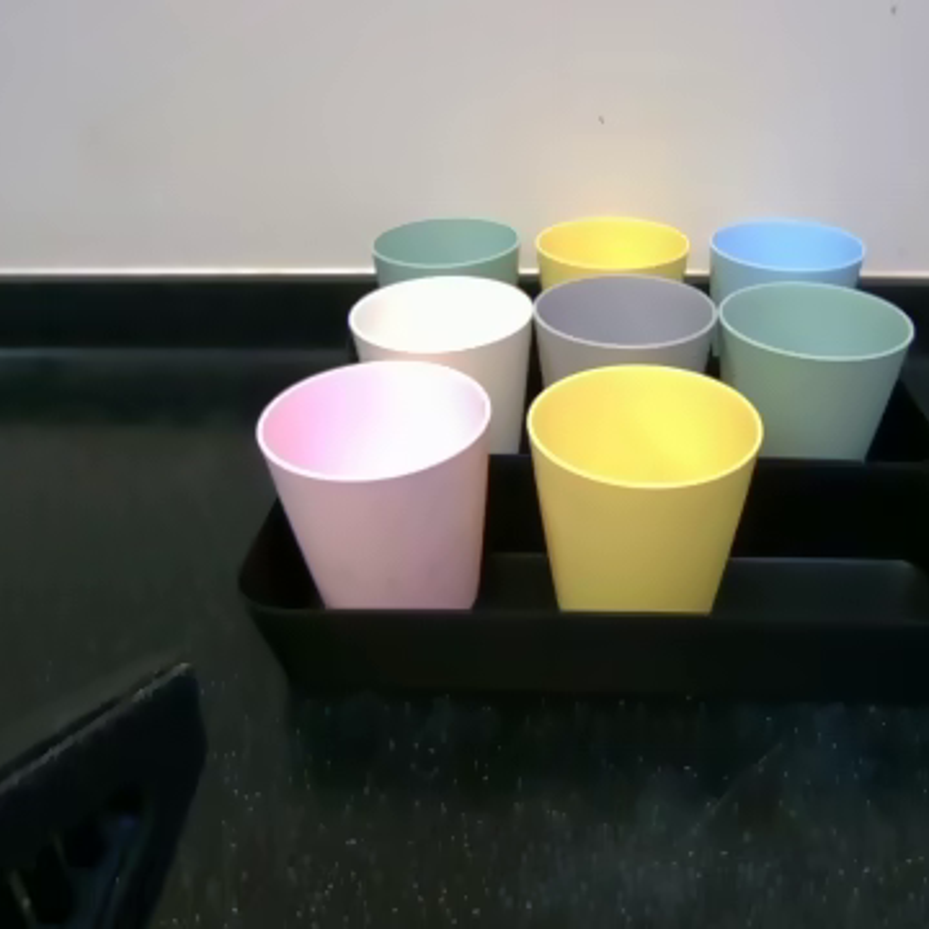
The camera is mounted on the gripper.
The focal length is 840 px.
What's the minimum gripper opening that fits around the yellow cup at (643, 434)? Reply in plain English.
It measures about 6 centimeters.
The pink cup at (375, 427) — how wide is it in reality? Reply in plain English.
I'd put it at 6 centimeters.
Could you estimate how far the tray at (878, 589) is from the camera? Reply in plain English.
Estimated at 32 centimeters.
